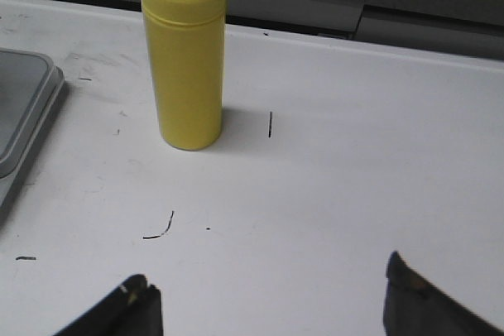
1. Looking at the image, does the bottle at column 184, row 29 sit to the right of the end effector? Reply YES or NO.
NO
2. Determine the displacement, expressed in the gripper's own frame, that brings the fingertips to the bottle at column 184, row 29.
0.060 metres left, then 0.075 metres up, then 0.218 metres forward
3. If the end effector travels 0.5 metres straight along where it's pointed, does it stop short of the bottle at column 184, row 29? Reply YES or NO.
NO
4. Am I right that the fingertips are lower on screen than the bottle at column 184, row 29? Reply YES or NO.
YES
